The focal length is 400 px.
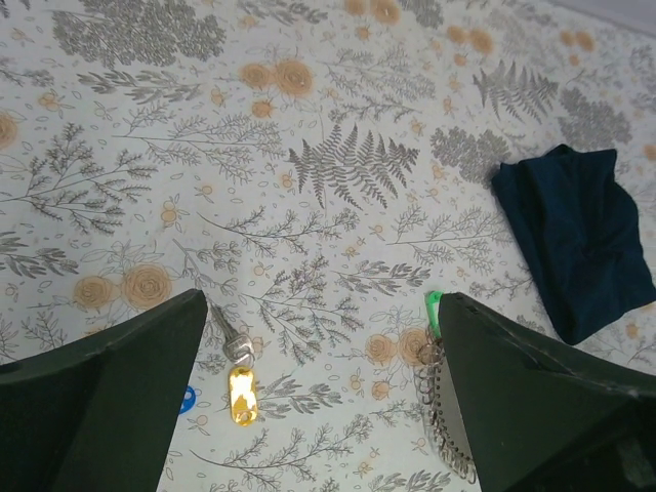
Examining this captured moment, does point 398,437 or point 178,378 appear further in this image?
point 398,437

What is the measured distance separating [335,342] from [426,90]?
0.326 m

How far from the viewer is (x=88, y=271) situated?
32.4cm

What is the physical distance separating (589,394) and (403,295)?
35.1cm

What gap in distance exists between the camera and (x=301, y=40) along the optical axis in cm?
44.6

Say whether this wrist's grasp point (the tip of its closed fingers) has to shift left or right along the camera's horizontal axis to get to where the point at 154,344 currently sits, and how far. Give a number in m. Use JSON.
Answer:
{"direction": "left", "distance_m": 0.043}

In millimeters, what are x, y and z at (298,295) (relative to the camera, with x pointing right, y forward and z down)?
(-30, 377, 42)

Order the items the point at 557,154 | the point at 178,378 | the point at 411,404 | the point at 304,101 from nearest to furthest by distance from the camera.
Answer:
the point at 178,378 → the point at 411,404 → the point at 304,101 → the point at 557,154

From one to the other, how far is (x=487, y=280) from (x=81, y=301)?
40.3cm

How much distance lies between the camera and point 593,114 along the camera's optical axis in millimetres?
589

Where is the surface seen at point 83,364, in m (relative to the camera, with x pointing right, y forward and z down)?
(-0.049, 0.078, 0.022)

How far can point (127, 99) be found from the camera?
1.202 feet

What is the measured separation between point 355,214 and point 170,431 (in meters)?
0.321

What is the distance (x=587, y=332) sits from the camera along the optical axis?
45.7 centimetres

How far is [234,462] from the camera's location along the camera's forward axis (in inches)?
12.88

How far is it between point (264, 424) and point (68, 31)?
398 mm

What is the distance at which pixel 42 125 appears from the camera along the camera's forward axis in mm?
338

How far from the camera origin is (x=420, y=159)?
46.2cm

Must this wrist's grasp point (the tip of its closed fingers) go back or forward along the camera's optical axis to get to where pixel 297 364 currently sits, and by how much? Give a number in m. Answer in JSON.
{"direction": "forward", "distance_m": 0.213}

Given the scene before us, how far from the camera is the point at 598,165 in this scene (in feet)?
1.609

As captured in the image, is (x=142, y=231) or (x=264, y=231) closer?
(x=142, y=231)

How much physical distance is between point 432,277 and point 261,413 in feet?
0.724

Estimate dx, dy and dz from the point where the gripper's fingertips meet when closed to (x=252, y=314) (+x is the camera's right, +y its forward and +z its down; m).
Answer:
(-0.066, 0.210, 0.038)

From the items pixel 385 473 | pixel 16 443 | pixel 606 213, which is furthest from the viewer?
pixel 606 213

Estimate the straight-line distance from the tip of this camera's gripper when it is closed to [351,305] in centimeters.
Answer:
24.7

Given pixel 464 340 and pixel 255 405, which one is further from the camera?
pixel 255 405

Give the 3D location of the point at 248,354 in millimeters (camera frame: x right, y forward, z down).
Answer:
(-72, 349, 90)
